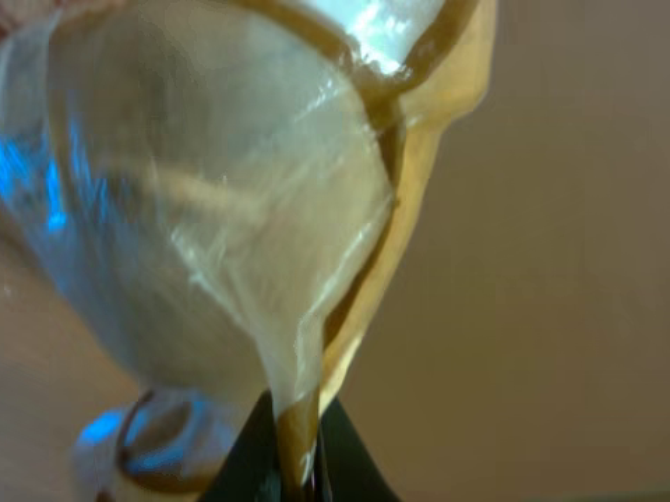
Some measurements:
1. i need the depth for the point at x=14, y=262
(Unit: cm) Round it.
35 cm
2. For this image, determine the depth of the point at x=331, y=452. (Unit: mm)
68 mm
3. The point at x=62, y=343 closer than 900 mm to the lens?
Yes
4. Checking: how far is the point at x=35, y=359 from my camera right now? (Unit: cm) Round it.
33 cm
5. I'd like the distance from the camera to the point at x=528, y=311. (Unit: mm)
389 mm
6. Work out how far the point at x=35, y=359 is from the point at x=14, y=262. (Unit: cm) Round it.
8 cm
